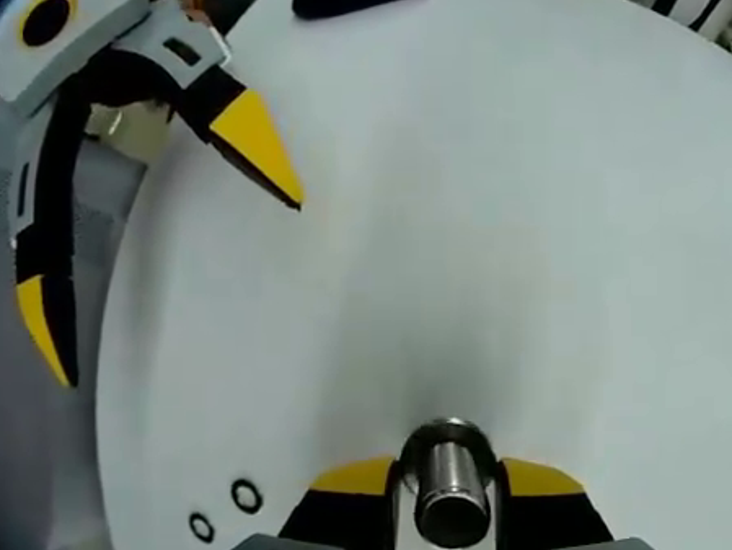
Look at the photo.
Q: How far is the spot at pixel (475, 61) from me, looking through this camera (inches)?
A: 7.2 inches
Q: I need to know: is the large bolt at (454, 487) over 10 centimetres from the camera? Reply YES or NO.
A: NO
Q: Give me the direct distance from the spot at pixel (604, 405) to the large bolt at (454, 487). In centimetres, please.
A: 9.8 centimetres
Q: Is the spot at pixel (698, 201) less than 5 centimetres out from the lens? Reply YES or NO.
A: NO
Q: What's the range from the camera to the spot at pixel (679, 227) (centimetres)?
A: 13.1 centimetres
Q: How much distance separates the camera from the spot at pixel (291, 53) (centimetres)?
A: 21.7 centimetres
